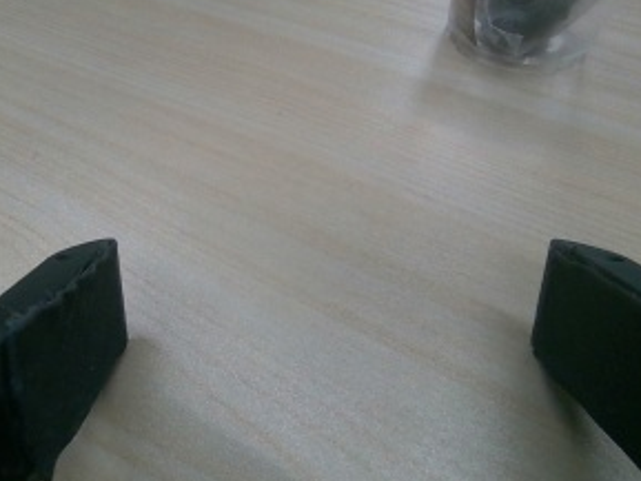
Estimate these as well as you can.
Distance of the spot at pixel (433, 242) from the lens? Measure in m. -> ~0.124 m
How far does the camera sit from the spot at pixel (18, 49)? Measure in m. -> ~0.164 m
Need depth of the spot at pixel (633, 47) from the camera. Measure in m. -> ~0.180 m
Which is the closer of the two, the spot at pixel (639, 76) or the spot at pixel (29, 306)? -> the spot at pixel (29, 306)
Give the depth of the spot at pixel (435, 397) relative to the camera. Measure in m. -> ~0.102 m
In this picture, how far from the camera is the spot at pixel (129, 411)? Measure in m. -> ~0.095 m
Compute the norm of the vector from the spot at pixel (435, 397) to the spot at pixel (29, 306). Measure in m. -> ~0.078 m
